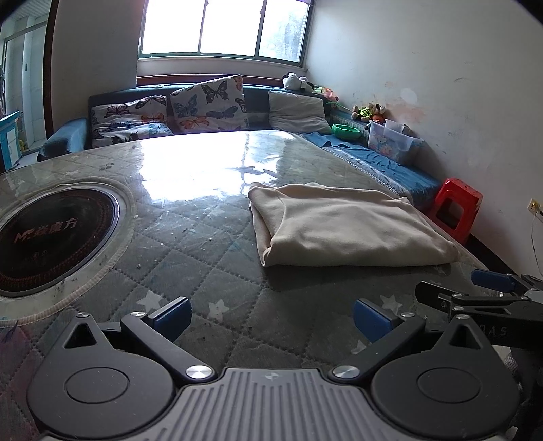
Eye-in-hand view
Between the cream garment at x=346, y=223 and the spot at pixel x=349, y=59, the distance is 8.9 ft.
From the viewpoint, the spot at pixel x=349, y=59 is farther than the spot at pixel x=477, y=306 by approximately 6.4 ft.
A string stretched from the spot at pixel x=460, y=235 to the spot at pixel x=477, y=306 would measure 5.4 ft.
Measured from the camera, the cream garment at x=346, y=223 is 1.0 ft away.
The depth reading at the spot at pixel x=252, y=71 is 7.9 ft.
